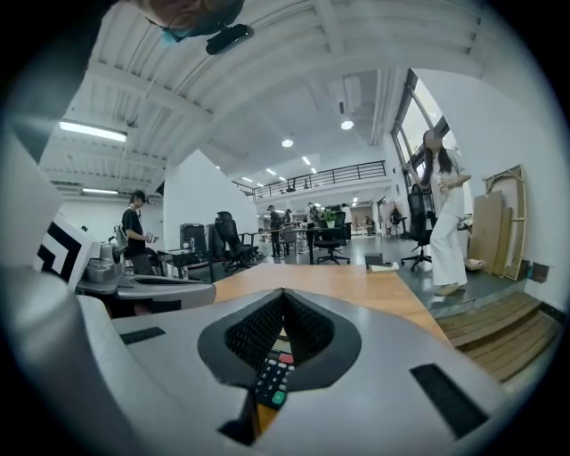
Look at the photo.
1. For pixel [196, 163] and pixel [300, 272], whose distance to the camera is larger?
Pixel [196, 163] is further.
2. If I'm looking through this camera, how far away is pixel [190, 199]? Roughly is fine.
I'd estimate 307 cm.
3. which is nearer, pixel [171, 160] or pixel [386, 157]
The nearer one is pixel [171, 160].
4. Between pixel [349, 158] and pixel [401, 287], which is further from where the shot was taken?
Pixel [349, 158] is more distant.
